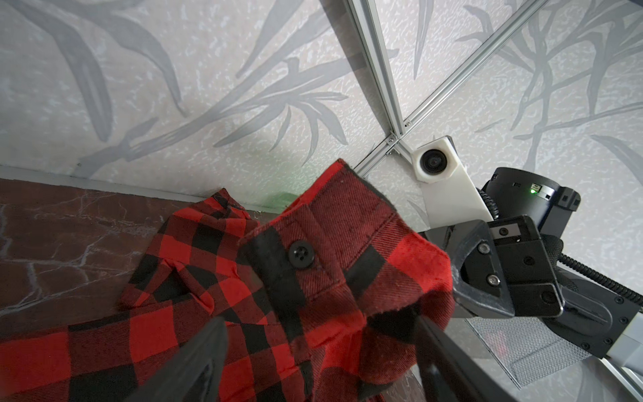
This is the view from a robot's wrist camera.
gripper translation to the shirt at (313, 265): 0.2 centimetres to the left / 1.7 centimetres up / 1.8 centimetres forward
